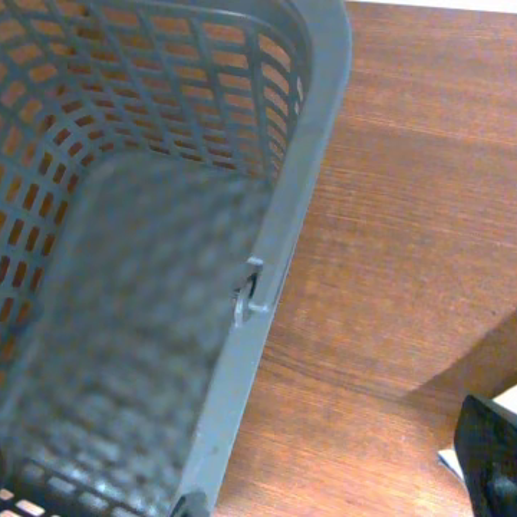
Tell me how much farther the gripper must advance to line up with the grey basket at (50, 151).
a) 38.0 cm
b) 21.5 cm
a
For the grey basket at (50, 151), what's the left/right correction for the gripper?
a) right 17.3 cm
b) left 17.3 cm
b
